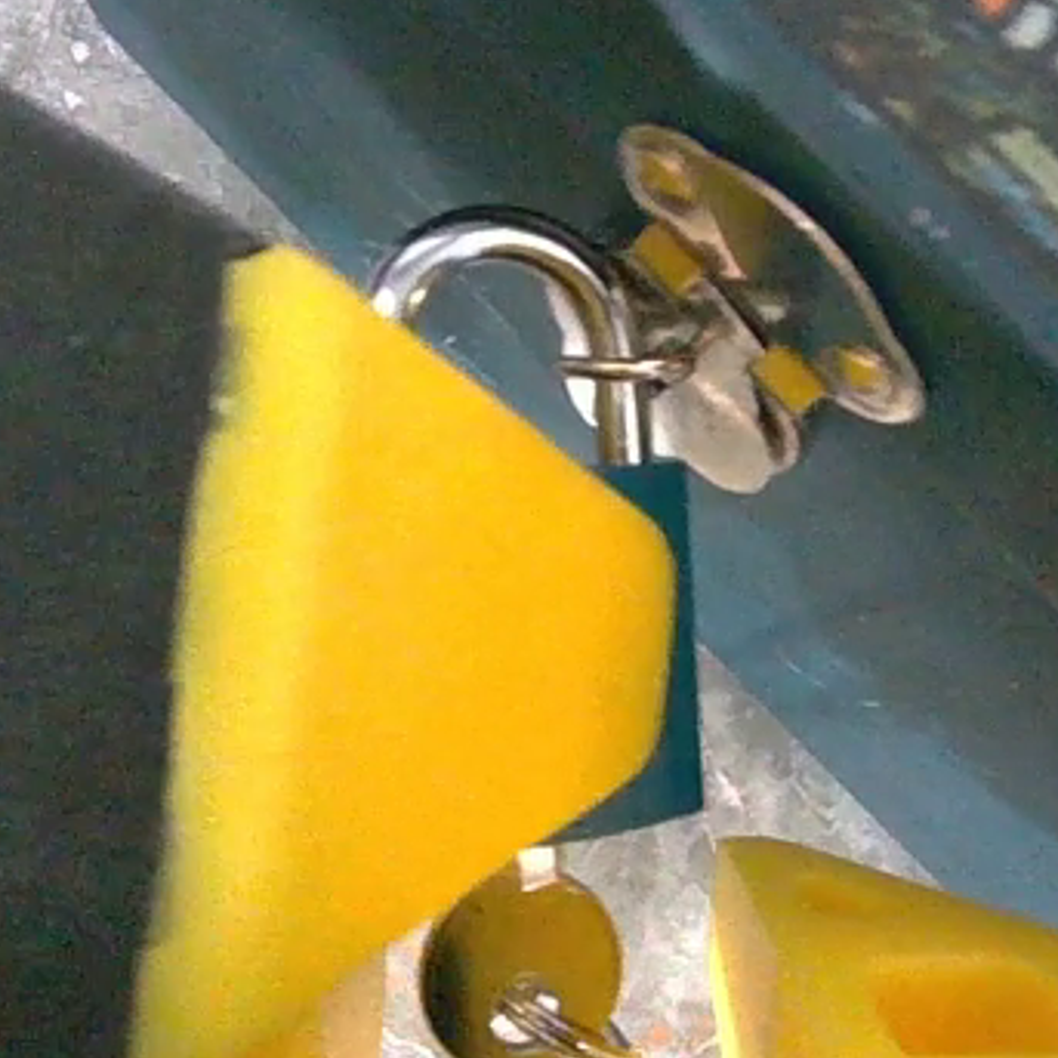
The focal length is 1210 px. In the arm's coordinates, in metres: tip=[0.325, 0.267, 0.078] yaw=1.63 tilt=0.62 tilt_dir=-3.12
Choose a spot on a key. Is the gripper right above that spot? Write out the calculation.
Key: at (525, 967)
Going straight down, the gripper lands at: (548, 904)
Error right in the picture ≈ -0.002 m
Error up in the picture ≈ -0.002 m
Picture right, in the arm's axes = (cos(yaw), sin(yaw)) = (cos(1.63), sin(1.63)) = (-0.059, 0.998)
Picture up, in the arm's axes = (-sin(yaw), cos(yaw)) = (-0.998, -0.059)
Move = error right * picture right + error up * picture up = -0.002 * (-0.059, 0.998) + (-0.002) * (-0.998, -0.059) = (0.002, -0.002) m
Target = tip + move = (0.325, 0.267) + (0.002, -0.002) = (0.327, 0.265) m
Length of the move = sqrt(0.002^2 + (-0.002)^2) = 0.003 m
Lined up (within 0.02 m)? 0.003 < 0.02, so yes
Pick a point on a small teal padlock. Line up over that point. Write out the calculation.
Small teal padlock: at (680, 751)
Going straight down, the gripper lands at: (548, 904)
Error right in the picture ≈ 0.009 m
Error up in the picture ≈ 0.013 m
Picture right, in the arm's axes = (cos(yaw), sin(yaw)) = (cos(1.63), sin(1.63)) = (-0.059, 0.998)
Picture up, in the arm's axes = (-sin(yaw), cos(yaw)) = (-0.998, -0.059)
Move = error right * picture right + error up * picture up = 0.009 * (-0.059, 0.998) + 0.013 * (-0.998, -0.059) = (-0.014, 0.008) m
Target = tip + move = (0.325, 0.267) + (-0.014, 0.008) = (0.311, 0.275) m
Length of the move = sqrt((-0.014)^2 + 0.008^2) = 0.016 m
Lined up to begin with (within 0.02 m)? 0.016 < 0.02, so yes
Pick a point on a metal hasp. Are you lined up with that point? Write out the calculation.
Metal hasp: at (748, 340)
Going straight down, the gripper lands at: (548, 904)
Error right in the picture ≈ 0.015 m
Error up in the picture ≈ 0.041 m
Picture right, in the arm's axes = (cos(yaw), sin(yaw)) = (cos(1.63), sin(1.63)) = (-0.059, 0.998)
Picture up, in the arm's axes = (-sin(yaw), cos(yaw)) = (-0.998, -0.059)
Move = error right * picture right + error up * picture up = 0.015 * (-0.059, 0.998) + 0.041 * (-0.998, -0.059) = (-0.042, 0.013) m
Target = tip + move = (0.325, 0.267) + (-0.042, 0.013) = (0.283, 0.280) m
Length of the move = sqrt((-0.042)^2 + 0.013^2) = 0.044 m
Lined up (within 0.02 m)? 0.044 >= 0.02, so no
